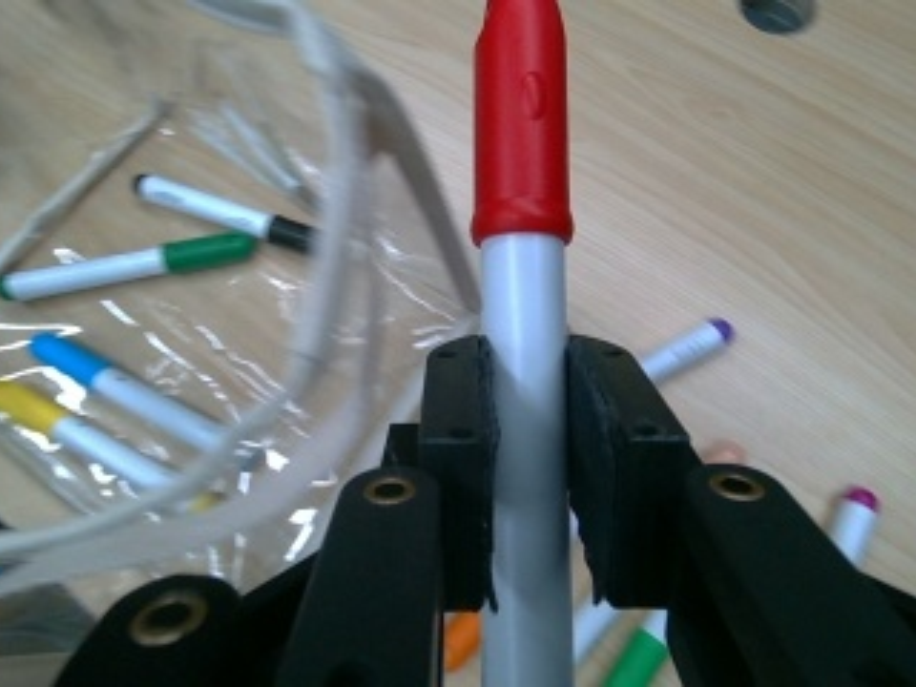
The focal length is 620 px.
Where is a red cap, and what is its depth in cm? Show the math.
Location: (522, 130)
Endpoints: (476, 123), (568, 123)
Size in pixels = 568 − 476 = 92 px
True size ≈ 1.7 cm
Depth = focal length × true size ÷ size in pixels = 620 × 1.7 ÷ 92 = 11.5 cm
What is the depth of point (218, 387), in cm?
32.1
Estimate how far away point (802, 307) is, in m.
0.33
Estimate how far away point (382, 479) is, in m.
0.07
